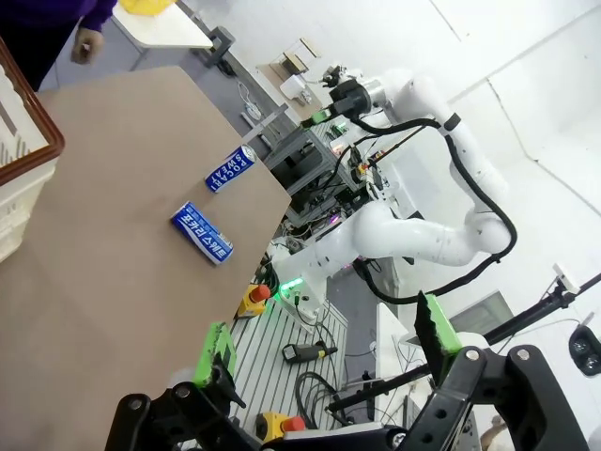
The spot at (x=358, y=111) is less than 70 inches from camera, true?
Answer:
Yes
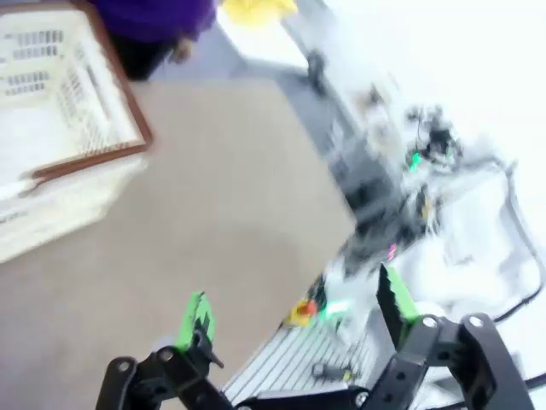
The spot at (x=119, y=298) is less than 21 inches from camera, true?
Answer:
Yes
